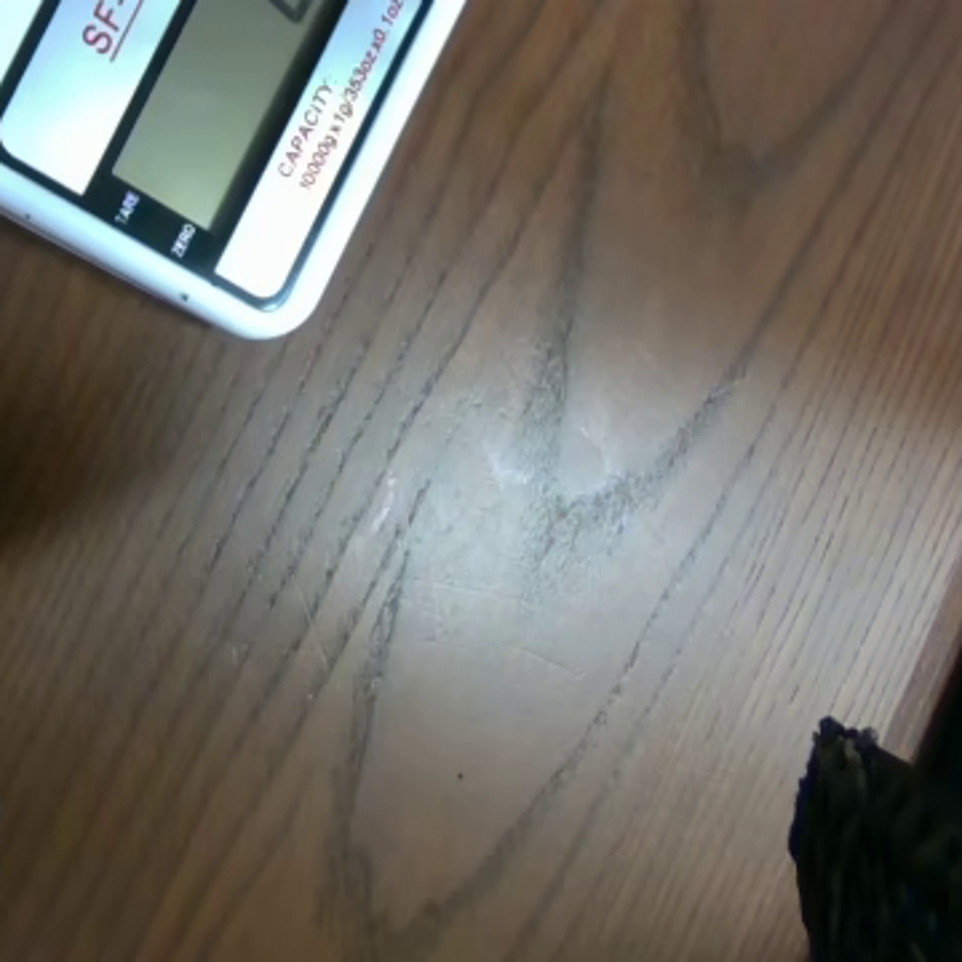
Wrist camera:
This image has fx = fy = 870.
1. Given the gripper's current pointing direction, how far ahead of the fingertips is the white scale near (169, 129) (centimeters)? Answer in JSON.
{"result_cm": 8.5}
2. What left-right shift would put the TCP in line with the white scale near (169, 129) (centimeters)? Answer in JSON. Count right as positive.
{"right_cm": -3.8}
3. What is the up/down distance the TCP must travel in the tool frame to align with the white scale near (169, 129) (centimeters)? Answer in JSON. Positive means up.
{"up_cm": 6.1}
